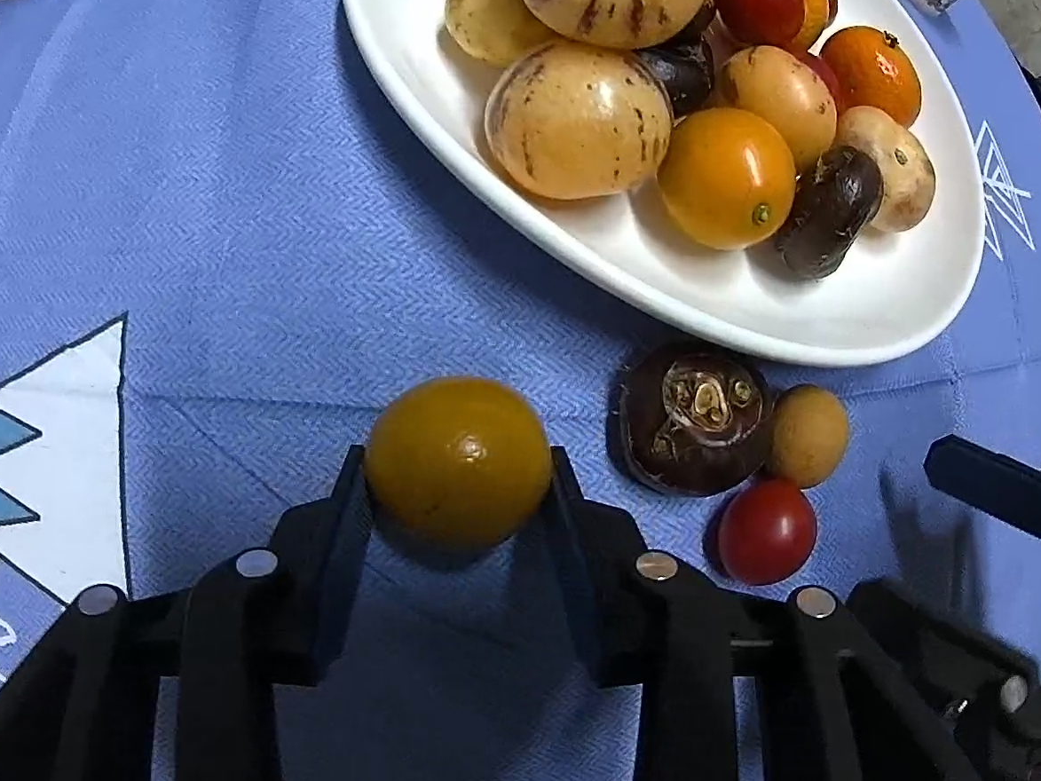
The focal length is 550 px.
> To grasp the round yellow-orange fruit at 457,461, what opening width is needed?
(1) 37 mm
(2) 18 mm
(1) 37 mm
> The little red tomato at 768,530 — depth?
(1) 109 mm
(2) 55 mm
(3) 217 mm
(1) 109 mm
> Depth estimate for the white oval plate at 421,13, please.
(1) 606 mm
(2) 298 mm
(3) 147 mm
(3) 147 mm
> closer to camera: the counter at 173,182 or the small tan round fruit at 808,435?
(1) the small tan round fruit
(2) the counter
(1) the small tan round fruit
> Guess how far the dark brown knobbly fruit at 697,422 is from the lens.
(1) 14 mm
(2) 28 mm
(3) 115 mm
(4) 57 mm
(3) 115 mm
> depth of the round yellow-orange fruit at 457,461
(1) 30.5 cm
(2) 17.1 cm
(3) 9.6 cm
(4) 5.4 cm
(3) 9.6 cm
